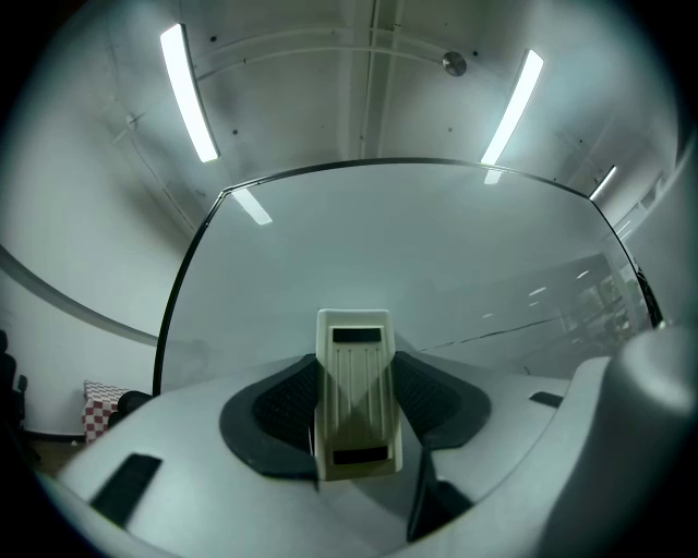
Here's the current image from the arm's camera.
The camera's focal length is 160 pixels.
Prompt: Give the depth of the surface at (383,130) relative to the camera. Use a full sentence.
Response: The distance between the camera and the surface at (383,130) comes out to 1.44 m.

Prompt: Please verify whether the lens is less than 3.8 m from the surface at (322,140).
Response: yes

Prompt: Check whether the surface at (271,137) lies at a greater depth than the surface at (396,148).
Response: no

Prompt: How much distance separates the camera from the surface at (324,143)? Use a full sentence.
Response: The surface at (324,143) is at a depth of 1.57 m.

